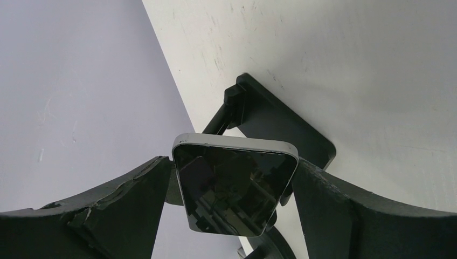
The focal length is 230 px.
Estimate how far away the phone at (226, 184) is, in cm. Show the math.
Actual size ≈ 6.6 cm
Opposite edges: (178, 180), (284, 190)
Size in pixels = √((284 − 178)² + (190 − 180)²) = 106 px
Depth = focal length × actual size / size in pixels = 230 × 6.6 / 106 = 14.3 cm
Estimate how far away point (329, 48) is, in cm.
14.3
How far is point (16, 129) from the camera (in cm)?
34.0
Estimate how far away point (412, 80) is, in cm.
11.2
